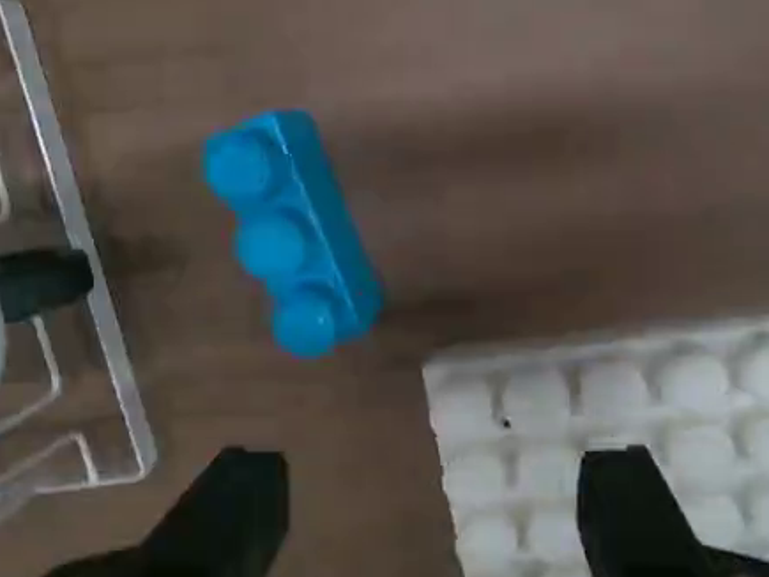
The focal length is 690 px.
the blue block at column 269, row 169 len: 4 inches
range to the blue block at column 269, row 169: 10 inches
